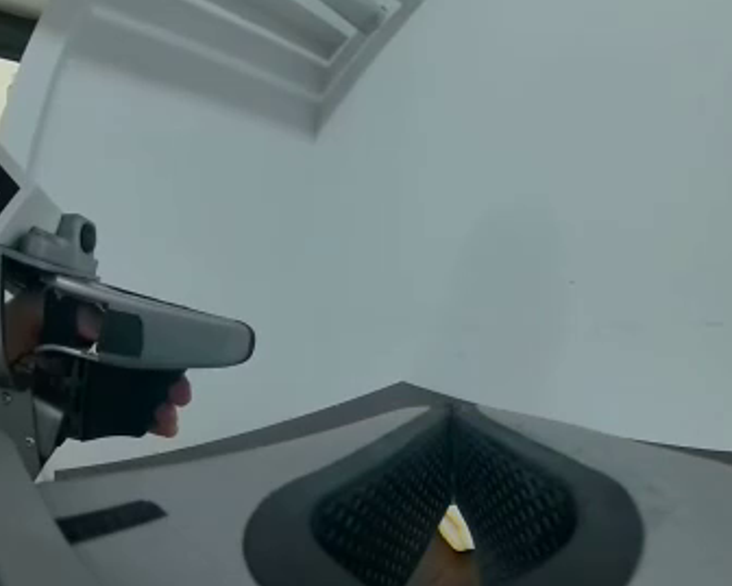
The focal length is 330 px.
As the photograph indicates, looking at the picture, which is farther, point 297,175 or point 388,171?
point 297,175

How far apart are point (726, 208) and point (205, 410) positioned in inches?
64.73

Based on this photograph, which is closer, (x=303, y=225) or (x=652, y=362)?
(x=652, y=362)

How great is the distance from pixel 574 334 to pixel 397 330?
1.739 feet

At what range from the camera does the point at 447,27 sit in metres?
0.881

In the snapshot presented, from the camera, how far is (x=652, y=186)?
0.501 meters

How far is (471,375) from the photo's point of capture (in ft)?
2.768

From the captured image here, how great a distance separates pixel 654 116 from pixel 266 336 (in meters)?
1.463

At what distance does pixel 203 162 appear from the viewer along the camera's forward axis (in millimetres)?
1133

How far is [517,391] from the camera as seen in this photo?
2.460ft

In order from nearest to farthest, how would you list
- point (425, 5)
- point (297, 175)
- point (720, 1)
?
1. point (720, 1)
2. point (425, 5)
3. point (297, 175)

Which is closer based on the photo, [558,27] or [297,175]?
[558,27]

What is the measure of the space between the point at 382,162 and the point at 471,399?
81.2 centimetres

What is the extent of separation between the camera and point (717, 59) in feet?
1.127

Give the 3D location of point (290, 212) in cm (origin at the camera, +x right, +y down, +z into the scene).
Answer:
(-32.3, -33.0, 138.3)

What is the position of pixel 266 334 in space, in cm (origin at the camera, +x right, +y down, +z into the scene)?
(-39.9, 16.9, 136.5)

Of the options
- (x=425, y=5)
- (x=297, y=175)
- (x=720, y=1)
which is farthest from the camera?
(x=297, y=175)

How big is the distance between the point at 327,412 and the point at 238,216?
2.692 ft

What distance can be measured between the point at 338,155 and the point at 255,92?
438mm

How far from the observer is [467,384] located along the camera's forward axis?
0.853 m

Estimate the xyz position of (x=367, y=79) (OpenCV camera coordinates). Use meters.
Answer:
(-0.030, -0.844, 1.164)

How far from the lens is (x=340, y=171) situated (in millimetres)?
1253

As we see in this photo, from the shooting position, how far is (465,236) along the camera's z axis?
2.799 feet
